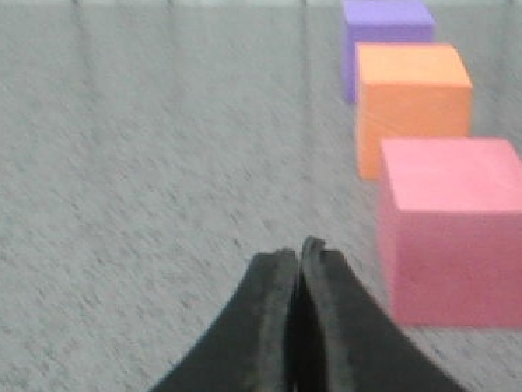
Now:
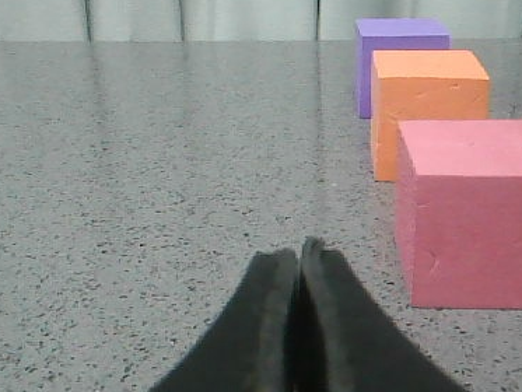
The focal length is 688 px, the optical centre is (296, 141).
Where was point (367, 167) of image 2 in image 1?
[352, 164]
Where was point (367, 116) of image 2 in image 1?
[352, 103]
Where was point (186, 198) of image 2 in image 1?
[178, 198]
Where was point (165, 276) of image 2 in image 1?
[160, 289]
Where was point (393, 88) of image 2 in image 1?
[377, 92]
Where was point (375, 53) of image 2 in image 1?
[359, 48]
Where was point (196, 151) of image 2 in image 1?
[186, 143]
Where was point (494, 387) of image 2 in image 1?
out of view
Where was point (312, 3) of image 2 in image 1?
out of view
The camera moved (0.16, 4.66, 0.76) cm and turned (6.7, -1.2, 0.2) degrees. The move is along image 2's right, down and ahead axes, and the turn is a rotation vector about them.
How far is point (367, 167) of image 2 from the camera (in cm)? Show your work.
Match in image 1: (352, 164)
Lens distortion: small
Without the rotation = (352, 164) rotated by (-6.7, 1.2, -0.2) degrees = (367, 245)
Shift in y = 245 - 167 = 78 px
Pixels from centre = 245 - 141 = 104 px
Depth = (focal length × move down - pixels from centre × move ahead) / shift = (688 × 4.66 - 104 × 0.76) / 78 = (3206.08 - 79.04) / 78 = 3127.04 / 78 = 40.1 cm
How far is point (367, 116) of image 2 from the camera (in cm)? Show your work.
Match in image 1: (352, 103)
Lens distortion: small
Without the rotation = (352, 103) rotated by (-6.7, 1.2, -0.2) degrees = (367, 183)
Shift in y = 183 - 116 = 67 px
Pixels from centre = 183 - 141 = 42 px
Depth = (focal length × move down - pixels from centre × move ahead) / shift = (688 × 4.66 - 42 × 0.76) / 67 = (3206.08 - 31.92) / 67 = 3174.16 / 67 = 47.4 cm
